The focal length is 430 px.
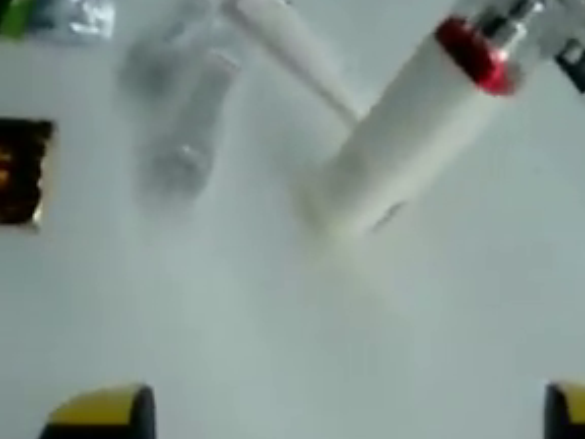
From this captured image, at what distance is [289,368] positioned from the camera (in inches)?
7.17

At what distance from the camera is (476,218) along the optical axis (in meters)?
0.306

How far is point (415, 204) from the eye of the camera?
11.10 inches

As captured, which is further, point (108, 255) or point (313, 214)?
point (313, 214)

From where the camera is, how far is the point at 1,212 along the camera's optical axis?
0.157 m

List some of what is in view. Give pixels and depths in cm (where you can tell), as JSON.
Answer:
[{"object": "clear bottle", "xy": [185, 102]}, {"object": "red collar", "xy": [472, 55], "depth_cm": 14.5}, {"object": "white tube", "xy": [289, 39], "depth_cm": 30.8}]

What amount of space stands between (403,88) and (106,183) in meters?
0.144

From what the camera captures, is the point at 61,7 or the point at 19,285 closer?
the point at 19,285

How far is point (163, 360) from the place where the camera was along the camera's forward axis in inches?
6.34

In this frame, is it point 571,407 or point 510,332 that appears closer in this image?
point 571,407

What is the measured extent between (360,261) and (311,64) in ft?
0.537

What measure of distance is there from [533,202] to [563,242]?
0.052 meters

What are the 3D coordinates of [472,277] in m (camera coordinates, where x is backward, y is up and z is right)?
(-0.267, -0.040, 0.120)

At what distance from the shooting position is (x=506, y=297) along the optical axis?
0.891 ft

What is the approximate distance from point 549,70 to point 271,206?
81.6 cm

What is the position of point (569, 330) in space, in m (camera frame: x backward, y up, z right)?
(-0.284, -0.093, 0.221)

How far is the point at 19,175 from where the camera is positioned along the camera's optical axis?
0.170 metres

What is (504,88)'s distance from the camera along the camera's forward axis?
0.146m
